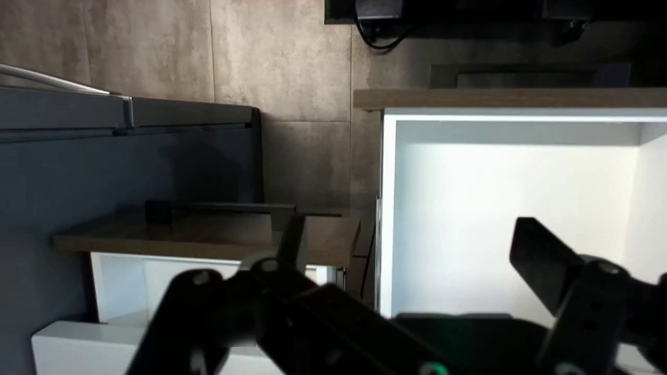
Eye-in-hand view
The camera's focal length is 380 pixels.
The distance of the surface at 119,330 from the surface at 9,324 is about 11.4 cm.
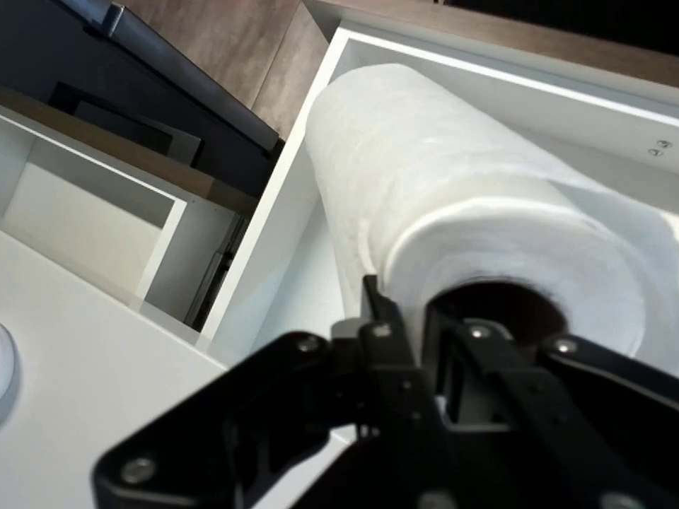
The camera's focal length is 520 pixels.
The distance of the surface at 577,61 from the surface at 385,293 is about 27.6 cm.
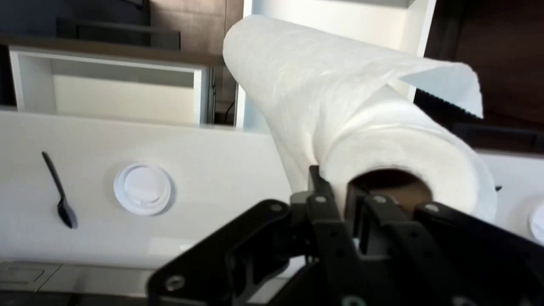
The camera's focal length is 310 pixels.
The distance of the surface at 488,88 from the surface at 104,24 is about 121.9 cm.
